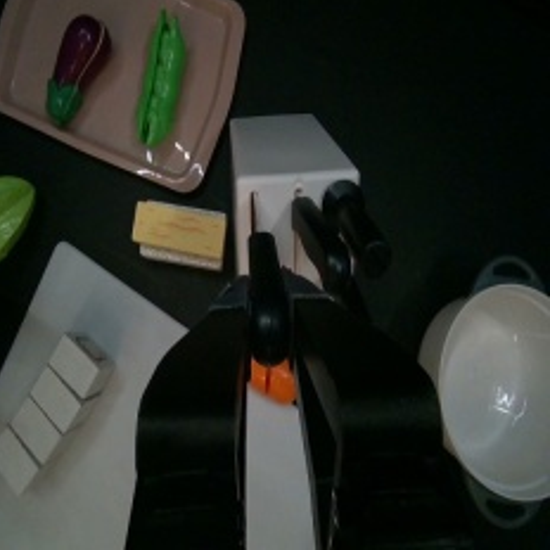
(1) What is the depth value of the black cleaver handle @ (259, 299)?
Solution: Roughly 11.7 cm.
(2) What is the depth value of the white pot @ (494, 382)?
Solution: Roughly 32.3 cm.
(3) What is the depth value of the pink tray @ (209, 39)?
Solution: Roughly 35.8 cm.
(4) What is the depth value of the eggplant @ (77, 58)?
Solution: Roughly 32.4 cm.
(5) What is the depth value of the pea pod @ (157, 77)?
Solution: Roughly 32.8 cm.
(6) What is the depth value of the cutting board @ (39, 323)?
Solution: Roughly 33.5 cm.
